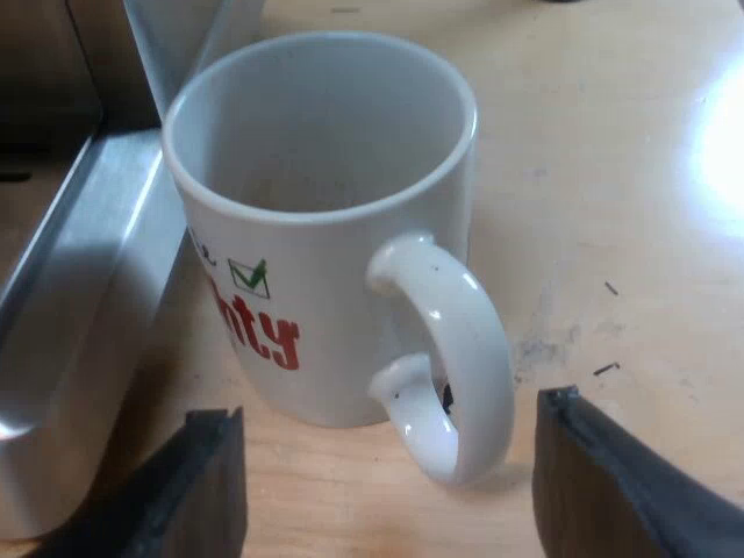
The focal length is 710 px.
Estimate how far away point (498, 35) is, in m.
0.390
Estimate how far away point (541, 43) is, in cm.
38.3
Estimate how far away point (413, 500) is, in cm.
21.5
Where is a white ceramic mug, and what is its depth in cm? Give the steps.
Pixel: (319, 150)
Edges: (307, 34), (358, 424)
Size in the image = sqrt((358 - 307)**2 + (424 - 34)**2) = 393 px
Physical size ~ 12.1 cm
Depth = focal length * physical size / size in the image = 710 * 12.1 / 393 = 21.9 cm
